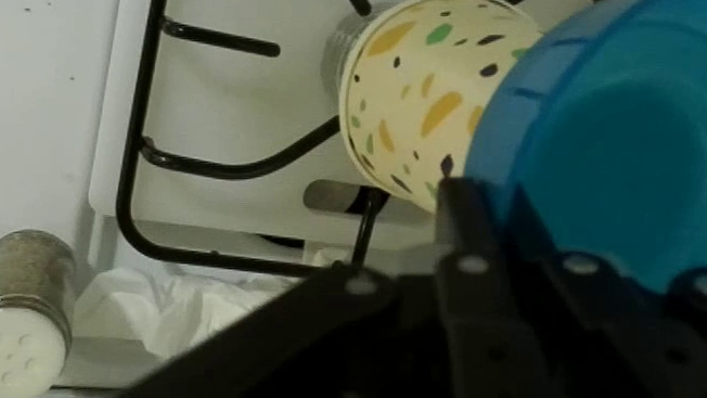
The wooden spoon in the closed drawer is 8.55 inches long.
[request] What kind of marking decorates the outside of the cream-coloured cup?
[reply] It is covered in scattered specks and blotches of orange, green and dark colours.
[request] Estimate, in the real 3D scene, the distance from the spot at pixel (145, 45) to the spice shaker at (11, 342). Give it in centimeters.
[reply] 14.0
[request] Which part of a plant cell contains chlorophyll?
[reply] The chloroplast
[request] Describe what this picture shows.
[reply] A dark gripper is next to a blue bowl and a speckled cup on a black wire rack, with a shaker and some crumpled white material nearby.
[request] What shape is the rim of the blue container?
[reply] Its rim is round and curved.
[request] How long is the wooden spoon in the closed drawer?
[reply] 8.55 inches
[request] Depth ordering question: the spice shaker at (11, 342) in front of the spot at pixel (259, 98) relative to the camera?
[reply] Yes.
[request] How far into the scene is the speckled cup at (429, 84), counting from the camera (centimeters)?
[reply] 24.6
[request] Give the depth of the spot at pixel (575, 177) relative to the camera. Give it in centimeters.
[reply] 20.9
